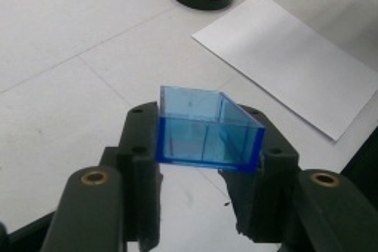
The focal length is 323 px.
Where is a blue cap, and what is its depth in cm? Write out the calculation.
Pixel: (209, 130)
Opposite edges: (160, 123), (262, 134)
Size in the image = √((262 - 160)² + (134 - 123)²) = 103 px
Physical size ≈ 3.0 cm
Distance from the camera = focal length · physical size / size in the image = 323 · 3.0 / 103 = 9.4 cm
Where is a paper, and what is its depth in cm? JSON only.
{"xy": [289, 63], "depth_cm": 27.9}
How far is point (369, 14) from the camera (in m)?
0.341
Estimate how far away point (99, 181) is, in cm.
7.8
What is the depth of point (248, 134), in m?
0.091
